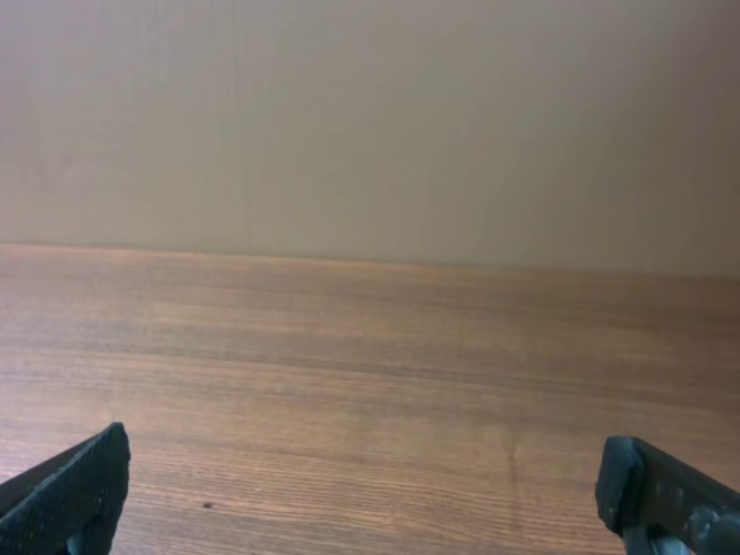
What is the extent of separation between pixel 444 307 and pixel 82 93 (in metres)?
0.493

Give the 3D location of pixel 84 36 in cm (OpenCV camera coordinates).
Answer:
(-32.3, -27.3, 56.0)

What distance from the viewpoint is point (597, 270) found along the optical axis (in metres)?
0.613

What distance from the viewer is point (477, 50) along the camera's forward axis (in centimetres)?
52.4

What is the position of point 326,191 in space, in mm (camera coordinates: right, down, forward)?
(-53, -104, 610)

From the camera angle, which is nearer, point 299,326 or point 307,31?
point 299,326

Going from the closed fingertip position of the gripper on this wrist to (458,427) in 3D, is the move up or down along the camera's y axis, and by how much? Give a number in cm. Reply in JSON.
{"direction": "down", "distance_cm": 7.6}

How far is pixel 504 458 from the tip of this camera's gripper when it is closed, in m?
0.278

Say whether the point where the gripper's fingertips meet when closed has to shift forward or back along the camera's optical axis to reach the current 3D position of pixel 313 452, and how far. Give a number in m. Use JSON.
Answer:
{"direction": "forward", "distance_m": 0.251}

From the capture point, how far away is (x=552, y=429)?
0.366 m

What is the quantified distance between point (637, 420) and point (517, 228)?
28.4 cm

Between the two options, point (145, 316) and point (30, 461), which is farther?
point (145, 316)

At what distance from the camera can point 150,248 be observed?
67.0 centimetres

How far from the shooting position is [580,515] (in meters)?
0.299

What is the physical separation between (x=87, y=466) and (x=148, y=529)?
253 mm

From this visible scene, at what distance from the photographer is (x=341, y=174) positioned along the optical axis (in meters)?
0.598

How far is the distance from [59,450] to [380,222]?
0.404 m

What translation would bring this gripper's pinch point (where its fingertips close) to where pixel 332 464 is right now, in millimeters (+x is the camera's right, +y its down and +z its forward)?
(-25, 91, 241)

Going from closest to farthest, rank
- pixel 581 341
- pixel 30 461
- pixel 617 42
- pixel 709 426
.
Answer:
pixel 30 461, pixel 709 426, pixel 581 341, pixel 617 42

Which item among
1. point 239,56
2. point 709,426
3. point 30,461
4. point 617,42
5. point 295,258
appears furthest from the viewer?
point 295,258

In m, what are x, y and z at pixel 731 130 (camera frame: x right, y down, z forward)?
(0.387, -0.157, 0.528)

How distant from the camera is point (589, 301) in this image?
0.543 metres

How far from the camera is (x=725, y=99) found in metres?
0.516

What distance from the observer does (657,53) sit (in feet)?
1.658

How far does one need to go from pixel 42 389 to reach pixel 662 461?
1.496 feet

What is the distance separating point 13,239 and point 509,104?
2.218 ft
